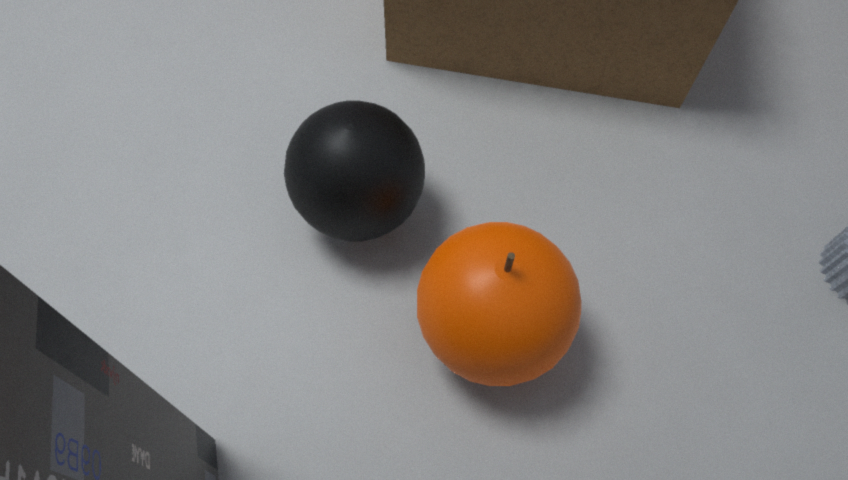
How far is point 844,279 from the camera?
275 mm

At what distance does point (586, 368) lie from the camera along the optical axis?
0.871 ft

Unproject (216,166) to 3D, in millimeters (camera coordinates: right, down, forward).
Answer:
(-100, -36, 312)

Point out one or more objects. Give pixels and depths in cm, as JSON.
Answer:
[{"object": "ball", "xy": [354, 170], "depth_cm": 24.6}]

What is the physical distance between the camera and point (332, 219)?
256 millimetres

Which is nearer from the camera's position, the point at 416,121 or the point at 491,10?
the point at 491,10

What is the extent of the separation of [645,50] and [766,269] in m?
0.12

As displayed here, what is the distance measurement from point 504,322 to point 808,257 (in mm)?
167

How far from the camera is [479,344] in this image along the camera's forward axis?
22.0 centimetres

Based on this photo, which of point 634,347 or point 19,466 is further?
point 634,347

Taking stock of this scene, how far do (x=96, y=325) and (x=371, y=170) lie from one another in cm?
13.5

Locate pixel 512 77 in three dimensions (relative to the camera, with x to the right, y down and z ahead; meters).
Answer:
(0.046, -0.085, 0.338)

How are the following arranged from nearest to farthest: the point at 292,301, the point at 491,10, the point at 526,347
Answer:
the point at 526,347 → the point at 292,301 → the point at 491,10

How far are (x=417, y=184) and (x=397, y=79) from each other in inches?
3.92

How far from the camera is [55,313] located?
5.38 inches

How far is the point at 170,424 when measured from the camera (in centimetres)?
19.8

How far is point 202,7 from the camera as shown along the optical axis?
1.197ft

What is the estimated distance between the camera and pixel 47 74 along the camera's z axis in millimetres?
339
